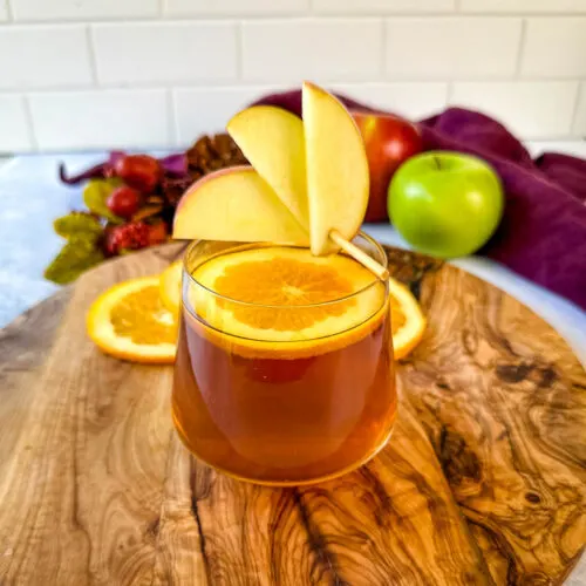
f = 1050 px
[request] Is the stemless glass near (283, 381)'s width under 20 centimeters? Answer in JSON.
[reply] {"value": true}
